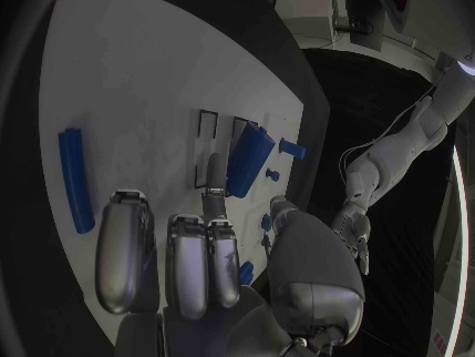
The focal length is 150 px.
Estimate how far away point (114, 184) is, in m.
0.086
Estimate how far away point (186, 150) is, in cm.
12.7
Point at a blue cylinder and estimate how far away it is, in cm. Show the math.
Position in the image: (254, 145)
Opposite edges: (231, 153), (260, 168)
Span in the image = √((260 − 231)² + (168 − 153)²) = 33 px
True span ≈ 3.2 cm
Depth = focal length × true span / span in the image = 150 × 3.2 / 33 = 14.5 cm
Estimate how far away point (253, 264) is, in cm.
34.3
